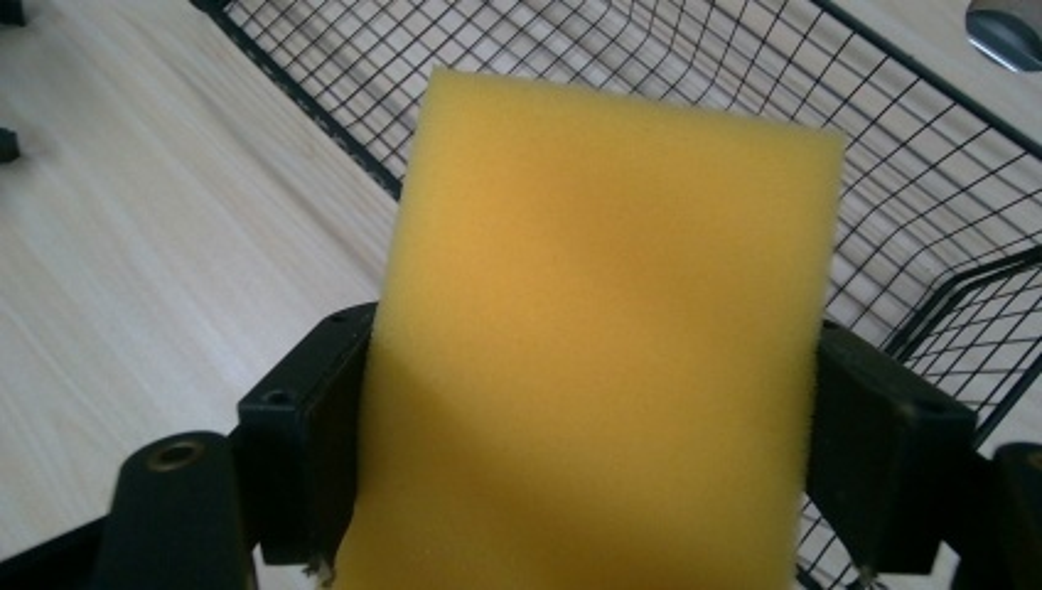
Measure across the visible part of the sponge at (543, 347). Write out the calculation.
Physical span ~ 6.7 cm
Edge pixels: (374, 327), (811, 381)
Apparent span = sqrt((811 - 374)**2 + (381 - 327)**2) = 440 px
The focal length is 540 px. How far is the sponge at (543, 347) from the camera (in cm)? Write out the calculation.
Distance from the camera = focal length * physical span / apparent span = 540 * 6.7 / 440 = 8.2 cm
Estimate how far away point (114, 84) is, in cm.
28.1
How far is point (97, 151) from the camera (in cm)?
27.4
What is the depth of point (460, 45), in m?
0.268
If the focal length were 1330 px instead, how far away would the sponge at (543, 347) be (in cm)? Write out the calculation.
Distance from the camera = focal length * physical span / apparent span = 1330 * 6.7 / 440 = 20.3 cm
